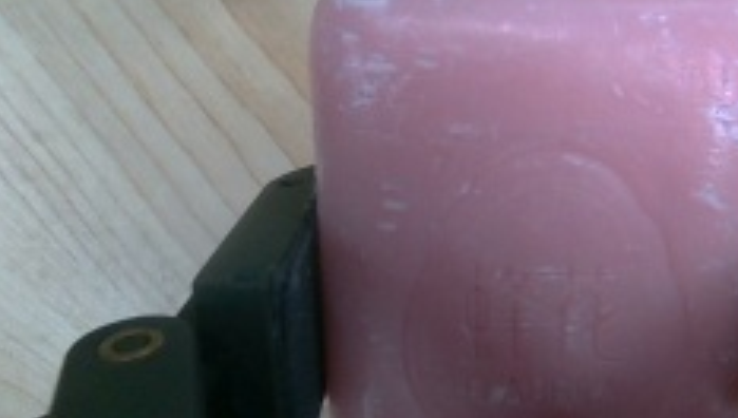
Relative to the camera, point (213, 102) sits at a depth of 16.3 cm.
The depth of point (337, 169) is 7.6 cm.
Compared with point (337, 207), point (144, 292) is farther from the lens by 9.7 cm.
